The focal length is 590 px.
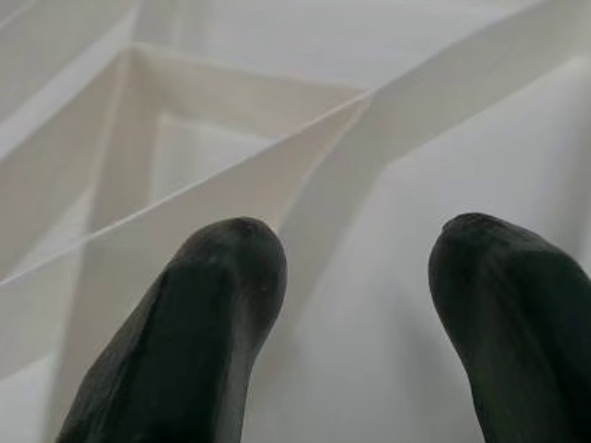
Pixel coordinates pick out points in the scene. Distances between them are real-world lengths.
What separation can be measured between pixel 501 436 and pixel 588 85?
0.143 meters

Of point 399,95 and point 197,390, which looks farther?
point 399,95

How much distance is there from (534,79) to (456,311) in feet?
0.422

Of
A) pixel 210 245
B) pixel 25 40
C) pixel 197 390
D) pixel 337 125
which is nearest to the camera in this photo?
pixel 197 390

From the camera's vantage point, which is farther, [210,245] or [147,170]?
[147,170]

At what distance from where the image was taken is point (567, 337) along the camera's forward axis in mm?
63

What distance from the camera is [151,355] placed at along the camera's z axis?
0.206 ft

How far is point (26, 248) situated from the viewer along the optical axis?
0.192 m

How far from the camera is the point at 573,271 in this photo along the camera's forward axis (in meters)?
0.074

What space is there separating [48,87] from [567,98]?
7.70 inches

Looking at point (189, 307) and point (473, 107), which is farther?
point (473, 107)

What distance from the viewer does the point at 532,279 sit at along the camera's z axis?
7.2 cm

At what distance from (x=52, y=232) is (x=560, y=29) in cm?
18.0

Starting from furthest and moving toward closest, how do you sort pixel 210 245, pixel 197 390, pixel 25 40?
pixel 25 40, pixel 210 245, pixel 197 390

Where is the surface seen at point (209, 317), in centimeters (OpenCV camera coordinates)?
(-1.0, 1.1, 6.8)

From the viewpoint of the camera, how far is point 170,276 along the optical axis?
0.249ft

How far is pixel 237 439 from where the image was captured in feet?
0.252

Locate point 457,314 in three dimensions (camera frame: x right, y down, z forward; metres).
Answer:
(0.025, 0.014, 0.091)

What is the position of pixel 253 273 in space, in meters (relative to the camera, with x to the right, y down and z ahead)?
(-0.006, 0.007, 0.086)

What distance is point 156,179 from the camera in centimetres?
17.9

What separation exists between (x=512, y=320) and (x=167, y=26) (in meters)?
0.232

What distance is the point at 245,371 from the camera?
0.260 feet
